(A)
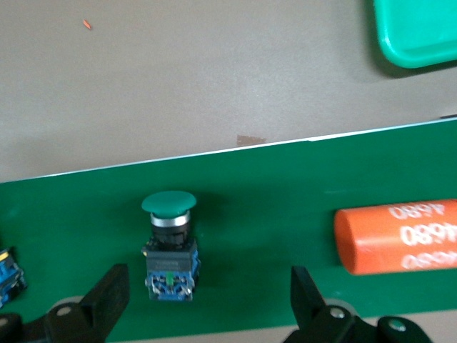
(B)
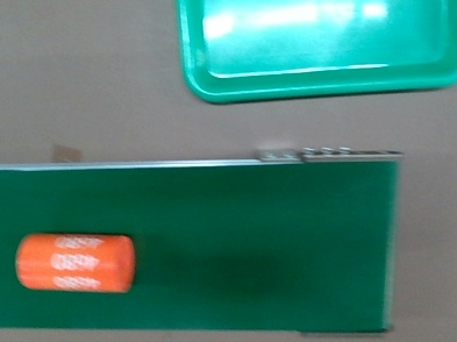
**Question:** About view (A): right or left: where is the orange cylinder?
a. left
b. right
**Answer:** b. right

